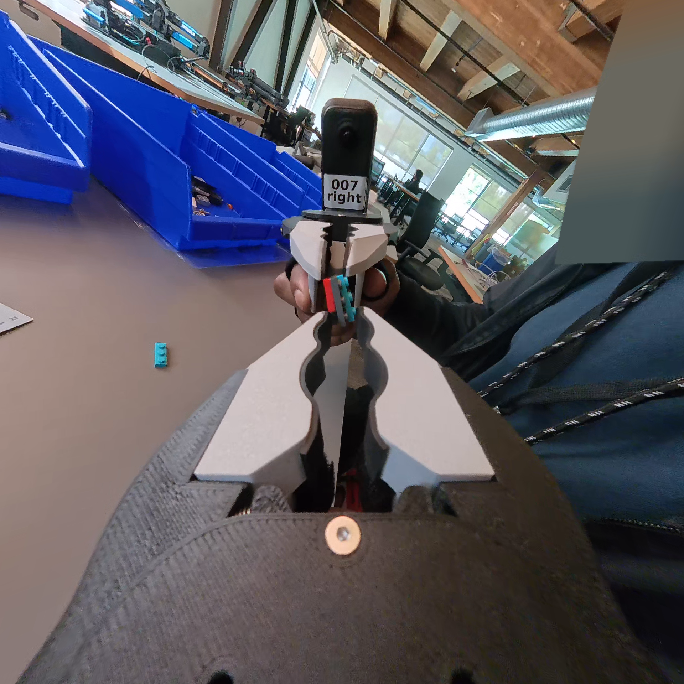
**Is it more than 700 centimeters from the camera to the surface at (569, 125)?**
No

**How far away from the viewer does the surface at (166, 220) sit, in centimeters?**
Close to 34.0 centimeters.

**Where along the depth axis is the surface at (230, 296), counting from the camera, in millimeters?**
I'd say 342 millimeters.

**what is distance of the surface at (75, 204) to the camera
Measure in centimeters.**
That's 32.1 centimeters.

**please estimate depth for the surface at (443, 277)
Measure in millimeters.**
Roughly 1946 millimeters from the viewpoint.

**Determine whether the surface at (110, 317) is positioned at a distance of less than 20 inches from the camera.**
Yes

